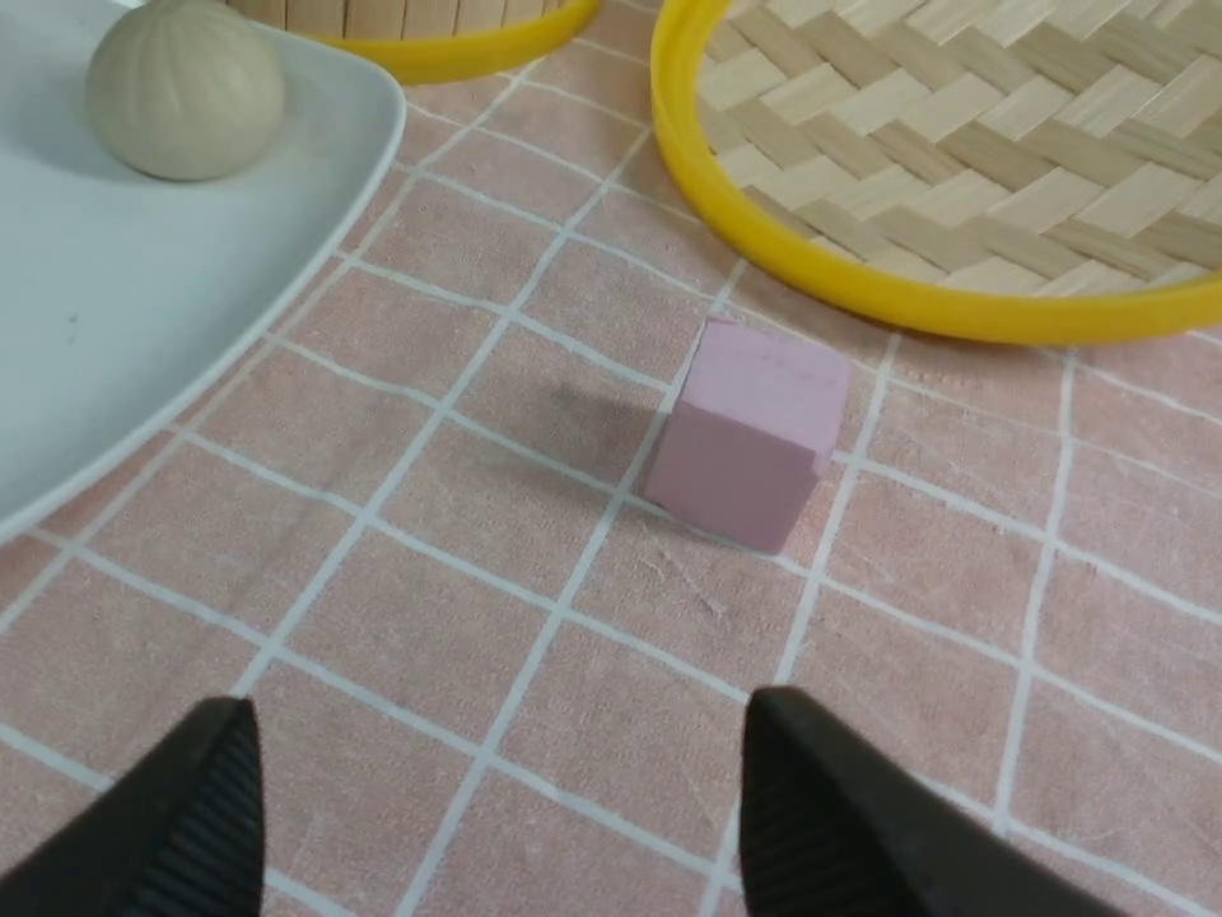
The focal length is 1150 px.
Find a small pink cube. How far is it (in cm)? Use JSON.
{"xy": [752, 428], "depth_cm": 24.7}
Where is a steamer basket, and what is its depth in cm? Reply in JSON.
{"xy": [962, 157], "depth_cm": 37.0}
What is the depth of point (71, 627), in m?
0.230
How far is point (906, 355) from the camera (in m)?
0.324
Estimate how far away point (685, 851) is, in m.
0.217
